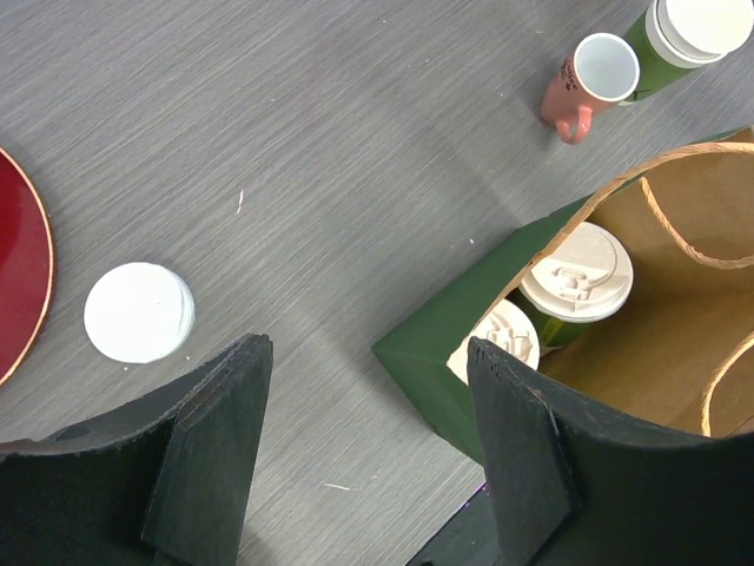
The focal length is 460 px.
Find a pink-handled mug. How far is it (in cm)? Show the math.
Location: (597, 77)
Edges: (564, 61), (609, 106)
Size in pixels = √((609 − 564)² + (106 − 61)²) = 64 px
Actual size ≈ 6.2 cm
Depth = focal length × actual size / size in pixels = 460 × 6.2 / 64 = 44.6 cm
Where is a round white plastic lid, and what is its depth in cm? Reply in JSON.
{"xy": [702, 28], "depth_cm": 41.5}
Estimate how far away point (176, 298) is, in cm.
41.4
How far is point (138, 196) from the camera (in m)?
0.445
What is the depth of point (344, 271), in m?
0.466
